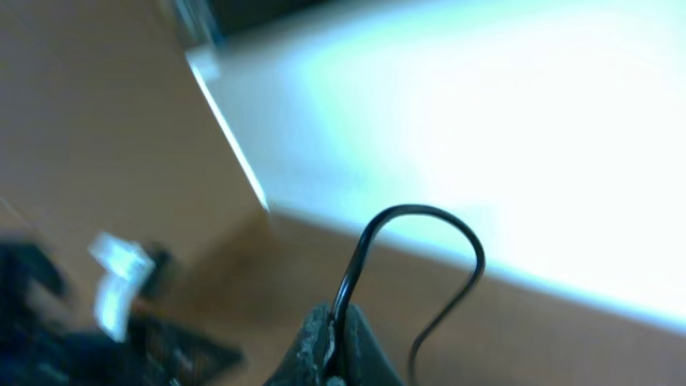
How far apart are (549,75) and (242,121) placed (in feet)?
2.00

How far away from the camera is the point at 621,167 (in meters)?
0.34

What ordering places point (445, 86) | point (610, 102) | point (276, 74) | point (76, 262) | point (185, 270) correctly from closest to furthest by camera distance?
point (610, 102) < point (445, 86) < point (276, 74) < point (76, 262) < point (185, 270)

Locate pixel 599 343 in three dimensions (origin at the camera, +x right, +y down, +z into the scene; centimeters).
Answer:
(30.1, 17.5, 40.0)

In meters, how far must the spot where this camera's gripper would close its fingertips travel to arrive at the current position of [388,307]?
0.48

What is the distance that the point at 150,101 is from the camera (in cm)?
71.0

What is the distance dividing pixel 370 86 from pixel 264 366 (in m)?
0.44

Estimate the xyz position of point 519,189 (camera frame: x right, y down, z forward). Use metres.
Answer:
(0.218, -0.004, 0.422)

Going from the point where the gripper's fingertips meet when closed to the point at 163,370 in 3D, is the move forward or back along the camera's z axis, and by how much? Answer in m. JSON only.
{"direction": "forward", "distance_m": 0.163}

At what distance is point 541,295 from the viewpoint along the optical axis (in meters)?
0.47

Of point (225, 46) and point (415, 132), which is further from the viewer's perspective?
point (225, 46)

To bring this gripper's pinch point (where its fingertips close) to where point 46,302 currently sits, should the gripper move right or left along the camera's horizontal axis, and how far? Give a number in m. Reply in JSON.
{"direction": "left", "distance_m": 0.218}

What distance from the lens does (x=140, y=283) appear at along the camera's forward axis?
29.9cm

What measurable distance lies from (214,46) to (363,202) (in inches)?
18.45

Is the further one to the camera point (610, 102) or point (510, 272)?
point (510, 272)

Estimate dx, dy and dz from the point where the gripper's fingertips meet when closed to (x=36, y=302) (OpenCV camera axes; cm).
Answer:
(-21.9, 4.5, 15.5)

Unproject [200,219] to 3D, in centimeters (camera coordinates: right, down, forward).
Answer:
(-32.6, 6.2, 81.4)

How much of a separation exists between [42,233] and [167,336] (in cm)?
51.9

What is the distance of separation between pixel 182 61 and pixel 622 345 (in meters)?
0.88

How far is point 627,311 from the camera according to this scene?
1.360ft

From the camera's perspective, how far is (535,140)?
0.38 m

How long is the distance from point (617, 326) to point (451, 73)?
35.8 centimetres

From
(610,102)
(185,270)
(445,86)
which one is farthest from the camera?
(185,270)

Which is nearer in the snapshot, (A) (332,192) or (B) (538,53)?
(B) (538,53)

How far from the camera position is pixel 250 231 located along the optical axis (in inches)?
34.70

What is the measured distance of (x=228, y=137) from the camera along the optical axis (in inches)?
33.16

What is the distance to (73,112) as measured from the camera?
62.2 centimetres
